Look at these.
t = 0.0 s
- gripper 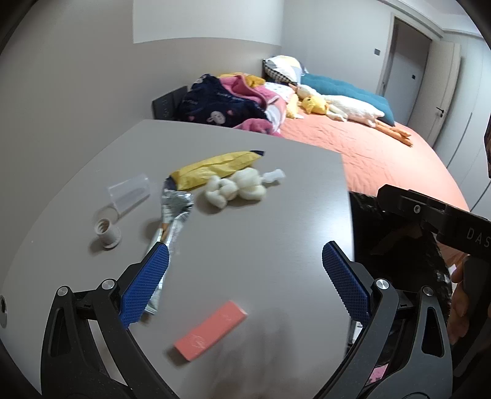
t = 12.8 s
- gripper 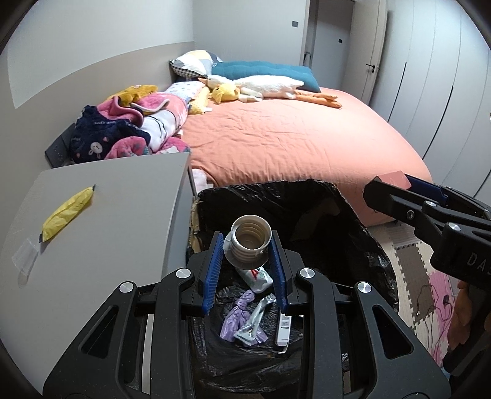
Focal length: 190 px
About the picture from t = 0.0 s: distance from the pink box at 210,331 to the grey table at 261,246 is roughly 4 inches
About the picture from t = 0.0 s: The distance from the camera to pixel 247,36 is 35 inches.
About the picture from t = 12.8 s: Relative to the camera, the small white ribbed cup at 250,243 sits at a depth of 5 inches.
